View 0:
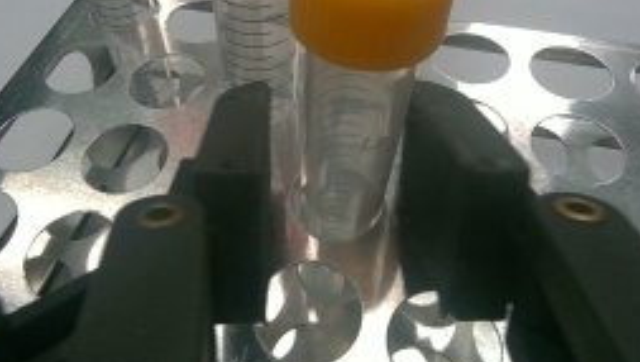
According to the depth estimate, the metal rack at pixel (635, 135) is 0.11 m from the camera.
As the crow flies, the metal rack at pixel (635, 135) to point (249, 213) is 0.08 m.
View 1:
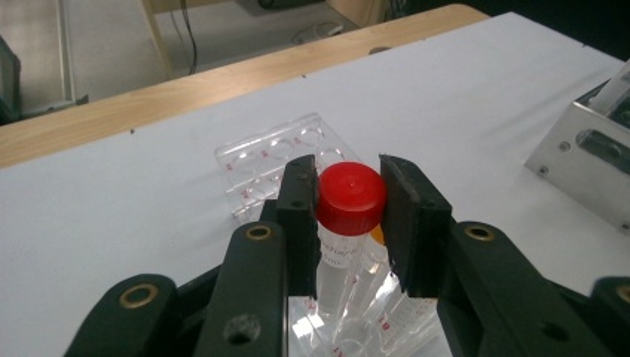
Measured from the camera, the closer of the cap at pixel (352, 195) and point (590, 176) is the cap at pixel (352, 195).
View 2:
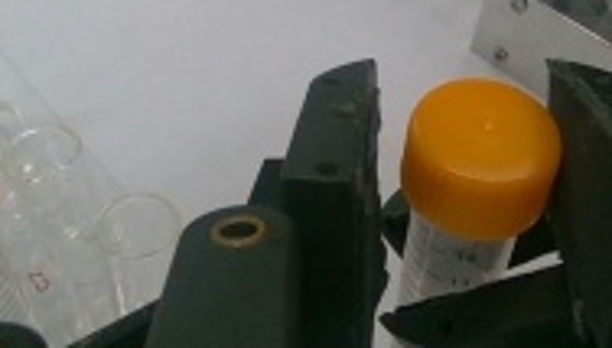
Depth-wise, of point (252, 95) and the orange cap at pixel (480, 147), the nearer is the orange cap at pixel (480, 147).
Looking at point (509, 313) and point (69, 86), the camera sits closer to point (509, 313).
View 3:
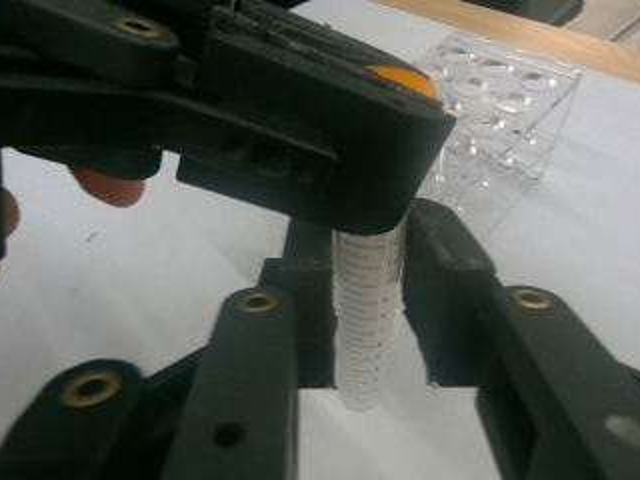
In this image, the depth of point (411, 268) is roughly 0.10 m.
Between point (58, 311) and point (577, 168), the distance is 0.32 m.
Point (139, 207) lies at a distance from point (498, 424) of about 0.27 m.
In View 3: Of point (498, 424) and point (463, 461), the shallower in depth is point (498, 424).
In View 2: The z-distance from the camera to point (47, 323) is 0.16 m.
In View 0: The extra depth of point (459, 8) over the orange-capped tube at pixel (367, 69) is 0.19 m.
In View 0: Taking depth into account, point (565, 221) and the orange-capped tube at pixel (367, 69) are 0.03 m apart.
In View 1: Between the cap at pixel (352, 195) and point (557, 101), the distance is 0.40 m.
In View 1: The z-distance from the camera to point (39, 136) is 0.34 m.
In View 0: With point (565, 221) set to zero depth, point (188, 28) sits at 0.07 m.
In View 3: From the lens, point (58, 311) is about 0.24 m away.
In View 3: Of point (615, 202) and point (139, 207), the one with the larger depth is point (139, 207).
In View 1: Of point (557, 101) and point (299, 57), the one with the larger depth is point (299, 57).
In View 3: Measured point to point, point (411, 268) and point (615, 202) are 0.22 m apart.
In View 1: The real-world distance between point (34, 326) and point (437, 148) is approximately 0.34 m.
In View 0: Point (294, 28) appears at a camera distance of 0.07 m.
